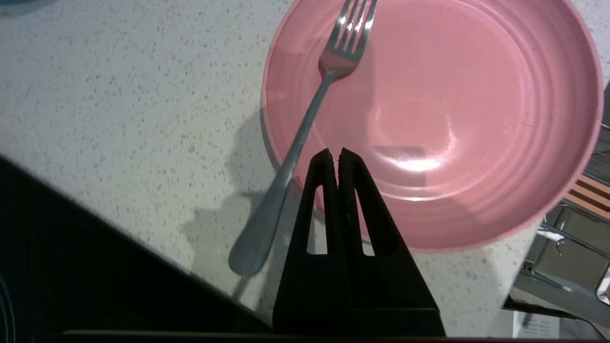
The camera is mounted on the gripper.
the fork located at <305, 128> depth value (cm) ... 19.3
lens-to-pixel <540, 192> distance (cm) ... 17.2
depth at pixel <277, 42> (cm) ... 18.7
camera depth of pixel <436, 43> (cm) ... 19.8
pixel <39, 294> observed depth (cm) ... 21.5
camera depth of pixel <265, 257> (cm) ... 19.8
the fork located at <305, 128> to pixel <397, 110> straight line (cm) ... 6.0
